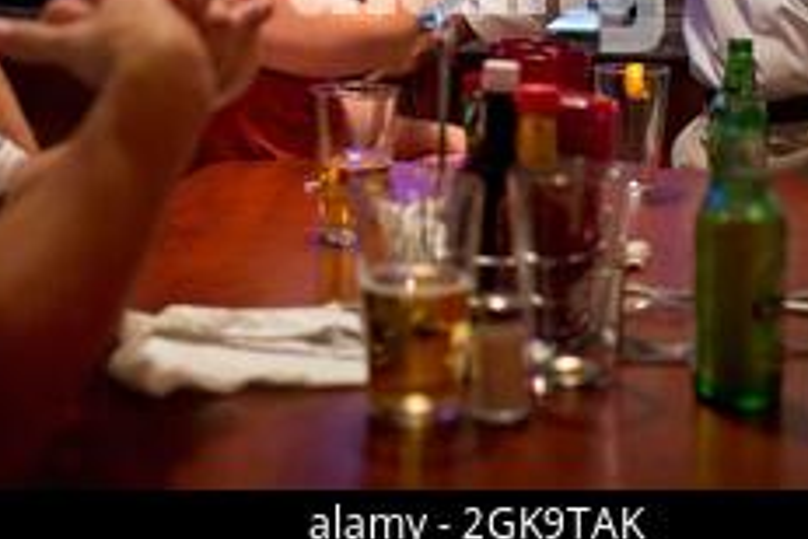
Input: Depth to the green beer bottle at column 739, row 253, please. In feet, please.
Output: It's 4.6 feet away.
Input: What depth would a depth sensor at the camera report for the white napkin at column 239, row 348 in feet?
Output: It's about 4.9 feet away.
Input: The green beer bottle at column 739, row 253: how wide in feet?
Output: 0.2 feet
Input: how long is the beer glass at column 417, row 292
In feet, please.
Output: I'd say 0.6 feet.
